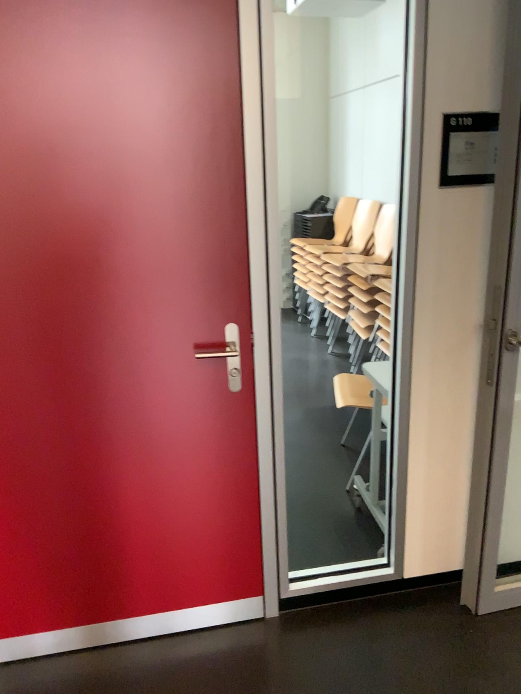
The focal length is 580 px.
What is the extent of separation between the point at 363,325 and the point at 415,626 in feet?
6.17

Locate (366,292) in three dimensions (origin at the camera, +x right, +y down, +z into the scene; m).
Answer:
(0.67, -0.29, 3.65)

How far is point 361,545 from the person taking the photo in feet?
8.11

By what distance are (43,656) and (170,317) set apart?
4.13ft

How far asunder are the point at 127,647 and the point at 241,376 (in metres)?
1.05

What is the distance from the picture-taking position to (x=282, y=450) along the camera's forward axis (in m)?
3.31

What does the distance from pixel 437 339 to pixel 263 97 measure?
94 cm

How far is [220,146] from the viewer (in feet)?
5.35

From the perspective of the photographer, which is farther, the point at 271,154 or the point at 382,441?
the point at 382,441

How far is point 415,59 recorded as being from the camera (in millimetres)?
1665

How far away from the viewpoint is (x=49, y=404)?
1737 millimetres

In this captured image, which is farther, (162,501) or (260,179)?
(162,501)

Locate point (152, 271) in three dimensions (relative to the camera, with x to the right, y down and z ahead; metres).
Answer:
(-0.31, -0.20, 1.68)

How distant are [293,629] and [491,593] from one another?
72 cm

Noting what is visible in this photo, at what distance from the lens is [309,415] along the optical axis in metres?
3.67

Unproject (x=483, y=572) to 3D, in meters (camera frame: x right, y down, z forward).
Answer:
(0.79, 0.82, 2.04)

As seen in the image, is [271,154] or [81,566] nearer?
[271,154]

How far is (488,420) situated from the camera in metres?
1.92

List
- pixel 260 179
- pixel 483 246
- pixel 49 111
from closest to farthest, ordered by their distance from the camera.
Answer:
pixel 49 111 → pixel 260 179 → pixel 483 246

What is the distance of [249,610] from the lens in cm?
210

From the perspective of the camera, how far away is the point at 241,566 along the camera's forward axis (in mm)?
2055

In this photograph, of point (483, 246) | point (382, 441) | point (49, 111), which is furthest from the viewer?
point (382, 441)

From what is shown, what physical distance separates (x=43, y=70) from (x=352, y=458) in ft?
7.66
